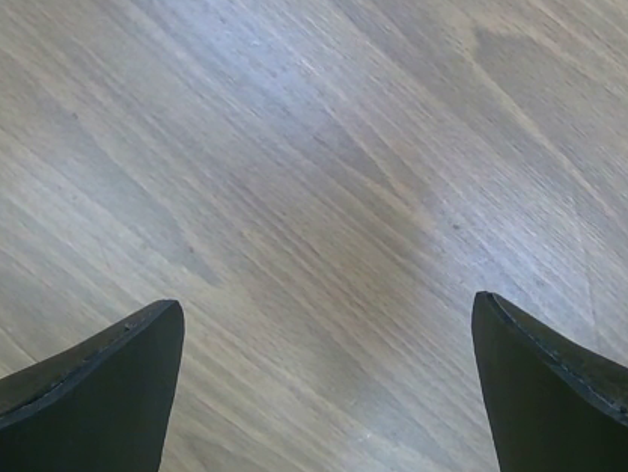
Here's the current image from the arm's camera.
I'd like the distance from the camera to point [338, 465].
26.5 centimetres
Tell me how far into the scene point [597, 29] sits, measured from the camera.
23.3 centimetres
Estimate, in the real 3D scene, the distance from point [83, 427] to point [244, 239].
16.2 centimetres
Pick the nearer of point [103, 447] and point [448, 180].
point [103, 447]
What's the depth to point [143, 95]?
25.3 centimetres
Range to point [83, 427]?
9.7 centimetres
